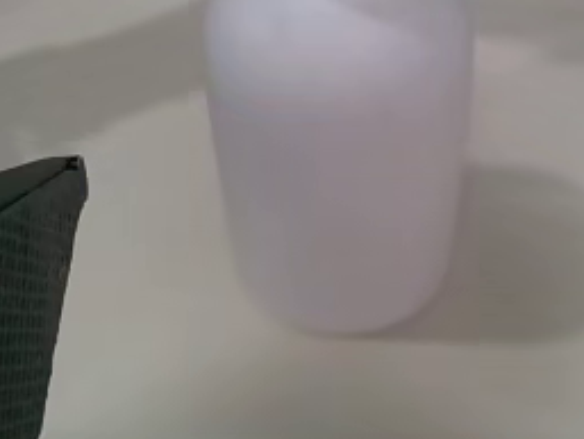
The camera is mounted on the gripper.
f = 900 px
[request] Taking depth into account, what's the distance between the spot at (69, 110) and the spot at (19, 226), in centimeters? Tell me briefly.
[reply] Approximately 30.1 cm.
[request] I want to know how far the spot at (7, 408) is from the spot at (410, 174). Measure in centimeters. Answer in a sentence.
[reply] That's roughly 17.3 cm.
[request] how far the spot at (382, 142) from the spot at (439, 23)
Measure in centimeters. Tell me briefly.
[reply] Roughly 3.4 cm.
